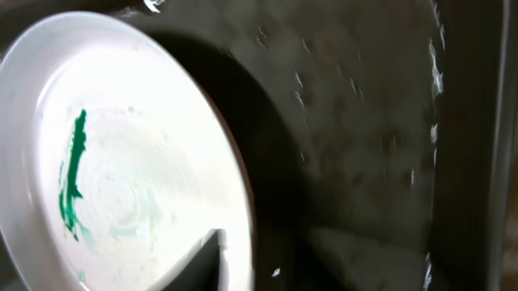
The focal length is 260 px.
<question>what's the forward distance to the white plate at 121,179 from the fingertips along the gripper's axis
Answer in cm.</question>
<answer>roughly 4.2cm</answer>
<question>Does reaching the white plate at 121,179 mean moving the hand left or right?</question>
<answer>left</answer>
